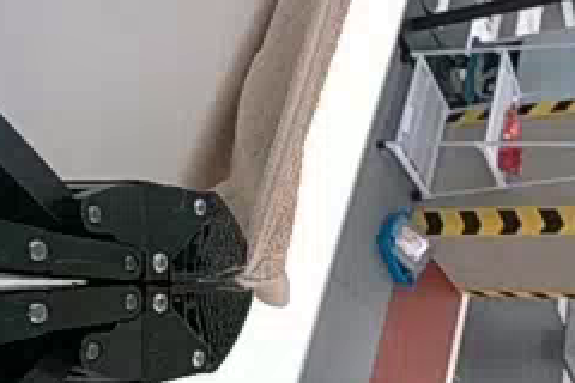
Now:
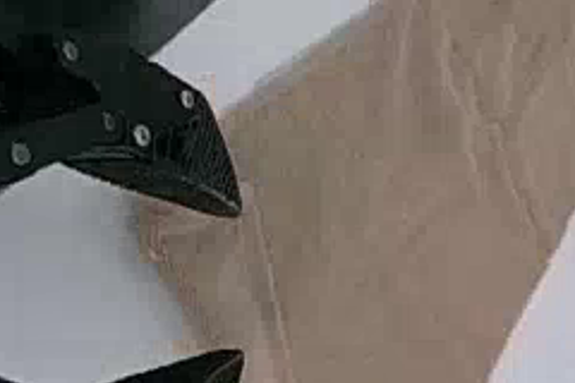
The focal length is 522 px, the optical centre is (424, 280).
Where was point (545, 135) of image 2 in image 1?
out of view
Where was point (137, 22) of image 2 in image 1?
out of view
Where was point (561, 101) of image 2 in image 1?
out of view
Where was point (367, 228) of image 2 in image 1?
out of view
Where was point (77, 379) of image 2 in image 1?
out of view
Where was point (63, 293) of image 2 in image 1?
out of view
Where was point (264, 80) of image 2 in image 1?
out of view
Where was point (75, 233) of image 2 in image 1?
out of view
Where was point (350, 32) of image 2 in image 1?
out of view
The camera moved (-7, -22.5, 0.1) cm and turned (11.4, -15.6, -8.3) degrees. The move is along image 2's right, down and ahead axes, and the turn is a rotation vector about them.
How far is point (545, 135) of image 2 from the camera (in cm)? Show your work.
In image 1: out of view, so can't triangulate
Depth ≈ 57.9 cm
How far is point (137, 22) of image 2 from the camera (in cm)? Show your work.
In image 1: out of view, so can't triangulate
Depth ≈ 26.7 cm
